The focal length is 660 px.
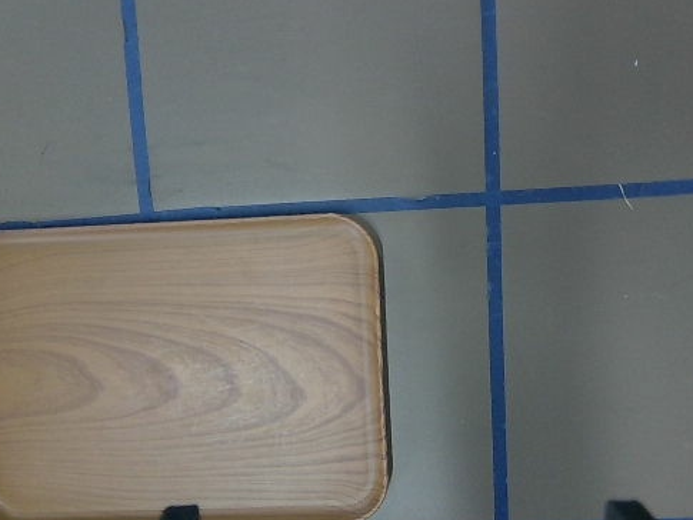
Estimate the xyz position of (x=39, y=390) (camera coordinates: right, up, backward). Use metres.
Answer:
(-0.226, -0.096, -0.485)

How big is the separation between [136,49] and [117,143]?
0.216ft

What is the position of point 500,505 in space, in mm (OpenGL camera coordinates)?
(112, -178, -475)

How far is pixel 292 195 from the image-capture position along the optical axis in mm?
465

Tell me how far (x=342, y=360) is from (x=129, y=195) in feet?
0.628

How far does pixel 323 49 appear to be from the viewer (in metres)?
0.456

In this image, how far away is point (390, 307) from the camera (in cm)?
46.8

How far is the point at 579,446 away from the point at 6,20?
1.647 feet

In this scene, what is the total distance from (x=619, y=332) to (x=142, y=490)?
14.34 inches

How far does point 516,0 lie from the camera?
446 millimetres

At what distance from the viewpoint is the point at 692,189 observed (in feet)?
1.474

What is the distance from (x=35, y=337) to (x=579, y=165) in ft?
1.329

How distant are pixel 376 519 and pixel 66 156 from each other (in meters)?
0.344

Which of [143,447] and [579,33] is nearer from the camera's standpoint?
[579,33]

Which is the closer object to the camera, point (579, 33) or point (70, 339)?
point (579, 33)

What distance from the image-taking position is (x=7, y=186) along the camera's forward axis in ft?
1.561

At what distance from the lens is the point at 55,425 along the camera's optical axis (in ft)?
1.598

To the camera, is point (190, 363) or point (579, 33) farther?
point (190, 363)

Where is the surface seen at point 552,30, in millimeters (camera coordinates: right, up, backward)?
(137, 152, -446)

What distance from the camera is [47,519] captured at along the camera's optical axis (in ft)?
1.620

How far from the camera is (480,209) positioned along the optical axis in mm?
459
